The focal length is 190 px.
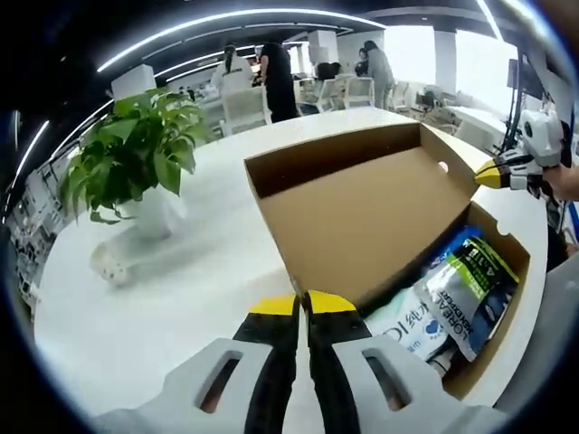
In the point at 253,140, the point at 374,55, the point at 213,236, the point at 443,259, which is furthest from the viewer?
the point at 374,55

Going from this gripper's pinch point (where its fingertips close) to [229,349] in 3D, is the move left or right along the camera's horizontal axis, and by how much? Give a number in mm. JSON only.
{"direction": "left", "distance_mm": 23}

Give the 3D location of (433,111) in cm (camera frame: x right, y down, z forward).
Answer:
(305.4, -219.1, 307.0)

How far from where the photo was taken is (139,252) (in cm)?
32.7

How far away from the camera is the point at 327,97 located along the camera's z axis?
2454 millimetres

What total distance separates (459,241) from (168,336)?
45.0 centimetres

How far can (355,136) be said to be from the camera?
0.223m

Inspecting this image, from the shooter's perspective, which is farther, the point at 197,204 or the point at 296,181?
the point at 197,204

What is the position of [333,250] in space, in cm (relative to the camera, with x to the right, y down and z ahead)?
(3.4, 3.9, 17.6)

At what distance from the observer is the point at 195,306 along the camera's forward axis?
23.8 centimetres

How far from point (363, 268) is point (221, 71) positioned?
8.646 ft

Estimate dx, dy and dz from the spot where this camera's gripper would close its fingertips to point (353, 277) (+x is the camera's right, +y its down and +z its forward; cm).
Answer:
(5.3, 1.1, 3.8)

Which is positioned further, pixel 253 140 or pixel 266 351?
pixel 253 140

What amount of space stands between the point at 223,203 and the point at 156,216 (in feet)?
0.533

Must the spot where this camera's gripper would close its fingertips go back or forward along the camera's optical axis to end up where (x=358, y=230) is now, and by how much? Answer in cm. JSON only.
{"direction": "forward", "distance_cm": 6.2}

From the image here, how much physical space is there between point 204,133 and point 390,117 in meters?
0.925

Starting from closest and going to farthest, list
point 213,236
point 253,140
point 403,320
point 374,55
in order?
1. point 403,320
2. point 213,236
3. point 253,140
4. point 374,55

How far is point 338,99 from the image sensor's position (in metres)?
2.513

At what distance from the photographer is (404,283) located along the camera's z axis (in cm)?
18.3

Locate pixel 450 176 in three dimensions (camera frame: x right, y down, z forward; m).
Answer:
(0.246, -0.052, 0.232)

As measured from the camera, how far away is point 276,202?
20.2 cm

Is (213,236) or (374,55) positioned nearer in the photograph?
(213,236)

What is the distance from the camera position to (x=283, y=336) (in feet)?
0.221

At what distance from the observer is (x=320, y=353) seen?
57mm

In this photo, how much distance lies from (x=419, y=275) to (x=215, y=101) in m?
3.062

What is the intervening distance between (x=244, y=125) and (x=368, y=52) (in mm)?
2277

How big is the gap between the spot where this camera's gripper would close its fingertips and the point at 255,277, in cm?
17.1
